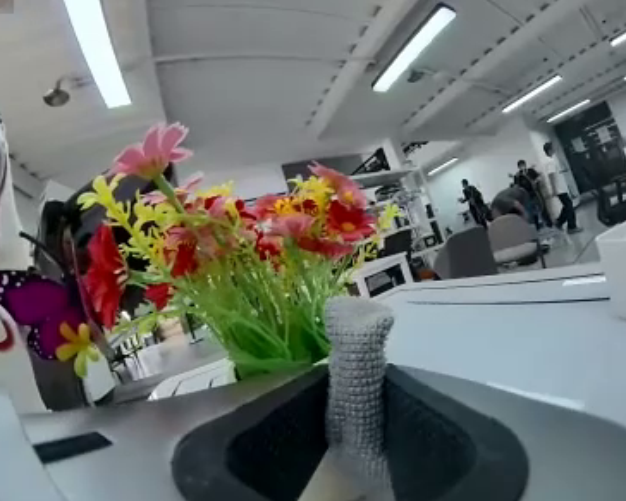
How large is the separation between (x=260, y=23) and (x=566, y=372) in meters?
2.677

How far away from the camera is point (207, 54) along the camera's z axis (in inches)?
74.62

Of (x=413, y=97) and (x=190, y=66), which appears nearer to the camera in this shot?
(x=190, y=66)

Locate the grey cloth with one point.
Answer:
(358, 377)

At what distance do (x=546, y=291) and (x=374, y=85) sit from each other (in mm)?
3001

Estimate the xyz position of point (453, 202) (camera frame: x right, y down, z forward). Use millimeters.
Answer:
(2544, -878, 4231)

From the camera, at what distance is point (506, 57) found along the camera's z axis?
242.9cm

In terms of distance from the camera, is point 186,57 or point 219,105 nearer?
point 186,57

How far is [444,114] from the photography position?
154.52 inches

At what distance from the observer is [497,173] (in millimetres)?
3806

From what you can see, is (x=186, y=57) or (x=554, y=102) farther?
(x=554, y=102)

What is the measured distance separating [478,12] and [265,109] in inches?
110.26

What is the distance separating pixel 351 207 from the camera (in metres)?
0.148

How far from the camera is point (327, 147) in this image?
13.636 feet

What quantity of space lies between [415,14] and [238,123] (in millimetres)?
2451

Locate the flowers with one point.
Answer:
(233, 231)

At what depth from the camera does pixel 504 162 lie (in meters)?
3.744

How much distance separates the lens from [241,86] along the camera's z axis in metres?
2.518

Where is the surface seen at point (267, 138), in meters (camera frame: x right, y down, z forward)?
(-0.723, -1.678, 3.750)
